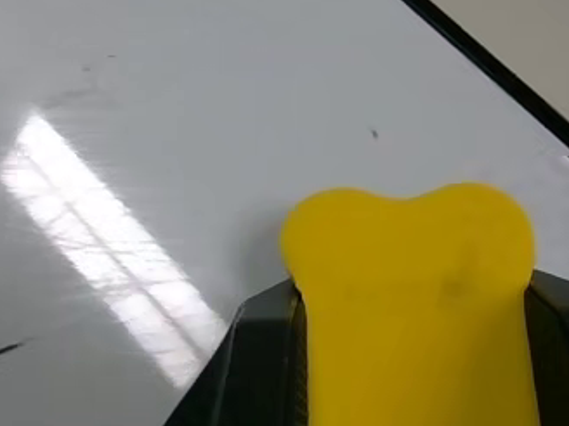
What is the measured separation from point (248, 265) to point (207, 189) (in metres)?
0.02

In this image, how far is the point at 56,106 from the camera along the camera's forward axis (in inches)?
4.91

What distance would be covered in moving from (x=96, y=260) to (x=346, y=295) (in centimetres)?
4.6

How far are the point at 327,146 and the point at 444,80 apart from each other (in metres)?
0.03

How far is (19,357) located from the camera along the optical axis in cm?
10.8

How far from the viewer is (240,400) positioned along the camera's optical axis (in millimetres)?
68

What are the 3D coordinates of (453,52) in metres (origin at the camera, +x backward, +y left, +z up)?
(-0.124, -0.031, 0.029)

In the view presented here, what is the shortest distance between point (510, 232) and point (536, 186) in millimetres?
25

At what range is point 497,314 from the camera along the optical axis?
8.6cm

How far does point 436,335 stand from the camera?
0.282 feet

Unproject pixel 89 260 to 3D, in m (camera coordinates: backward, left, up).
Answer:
(-0.114, 0.032, -0.008)

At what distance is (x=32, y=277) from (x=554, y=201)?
8.6 cm

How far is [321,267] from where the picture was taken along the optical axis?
92 mm

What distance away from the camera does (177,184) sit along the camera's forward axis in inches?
4.69

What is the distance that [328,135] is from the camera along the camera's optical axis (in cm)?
12.1

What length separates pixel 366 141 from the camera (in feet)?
0.39

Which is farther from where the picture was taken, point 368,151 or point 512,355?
point 368,151

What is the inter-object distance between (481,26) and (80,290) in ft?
0.30

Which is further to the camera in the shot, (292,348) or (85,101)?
(85,101)

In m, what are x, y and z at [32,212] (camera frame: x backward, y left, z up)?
(-0.117, 0.042, 0.000)

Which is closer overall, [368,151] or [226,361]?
[226,361]
